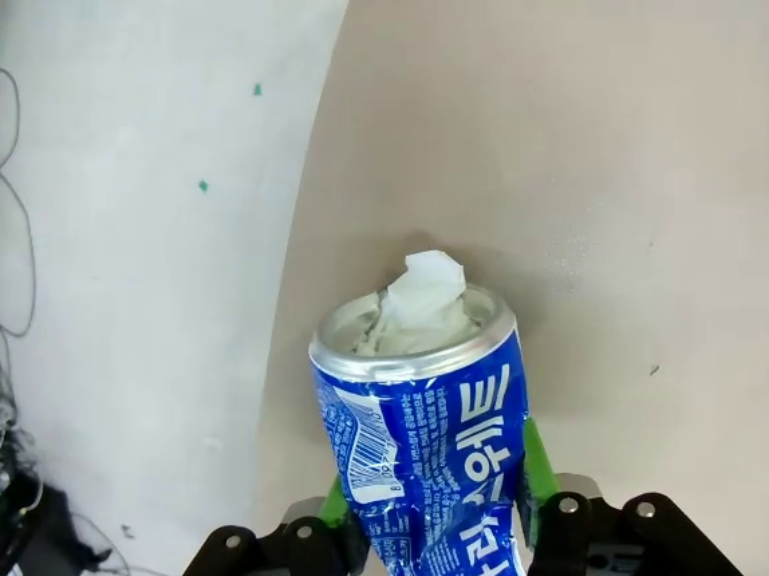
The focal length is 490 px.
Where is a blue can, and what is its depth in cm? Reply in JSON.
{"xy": [424, 427], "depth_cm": 10.7}
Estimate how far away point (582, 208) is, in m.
0.137
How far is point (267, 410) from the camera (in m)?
0.166
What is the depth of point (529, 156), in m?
0.131
